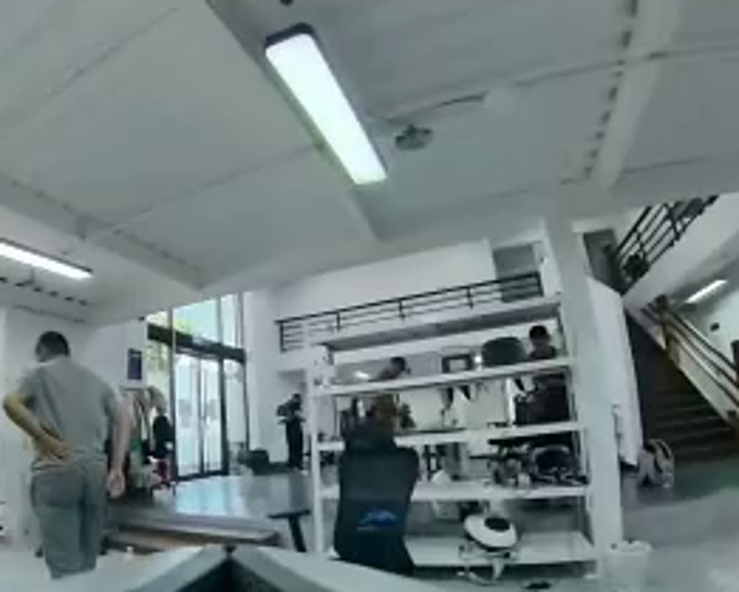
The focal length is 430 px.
Q1. distance camera the surface at (9,465)
Measure in m. Number only.
A1. 3.25

Q2. Estimate how far the surface at (607,335) lies from the surface at (193,451) in the physical scene. Measure in m. Number only.
A2. 5.96

Q3. Need to know the nearer one: the surface at (193,451) or the surface at (607,335).
A3. surface at (607,335)

Q4. Estimate the camera's range to the surface at (281,63). Measure in m. Number only.
A4. 1.58

Q5. How far away from the viewer does the surface at (253,460) sit, in m? Number only.
A5. 7.06

Q6. Report the depth value at the surface at (366,460). Measure in m. Number only.
A6. 2.12

Q7. How far apart, point to point, are the surface at (253,460) and the surface at (414,471), in m? Number only.
A7. 5.95

